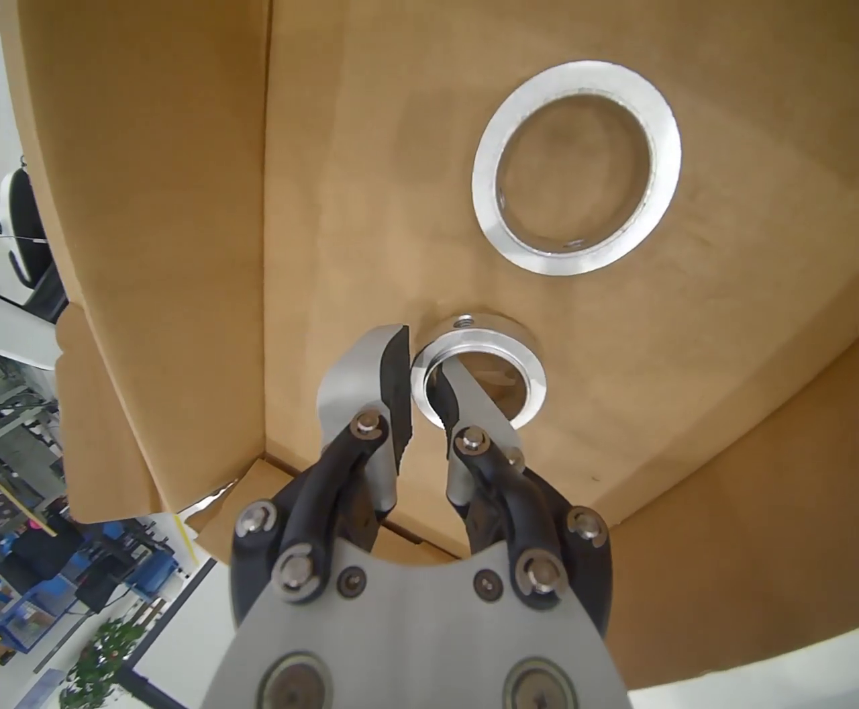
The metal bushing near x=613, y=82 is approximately 50 millimeters in width.
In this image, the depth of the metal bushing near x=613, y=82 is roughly 66 millimeters.
